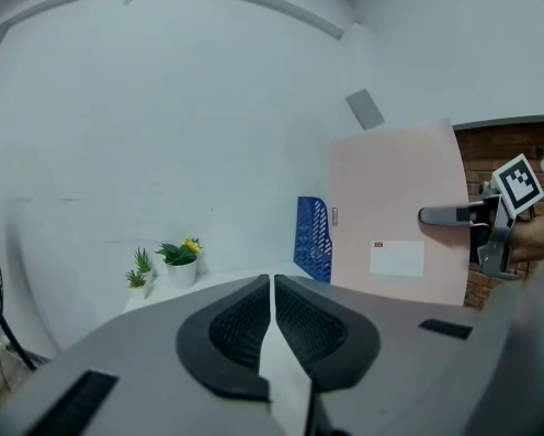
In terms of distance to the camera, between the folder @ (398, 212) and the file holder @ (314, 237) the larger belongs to the file holder.
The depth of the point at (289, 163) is 26.1 in.
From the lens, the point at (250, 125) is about 22.5 in away.
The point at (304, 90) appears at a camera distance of 24.8 in.
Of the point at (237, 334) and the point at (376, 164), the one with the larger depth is the point at (376, 164).
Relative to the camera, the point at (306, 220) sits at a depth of 26.4 in.
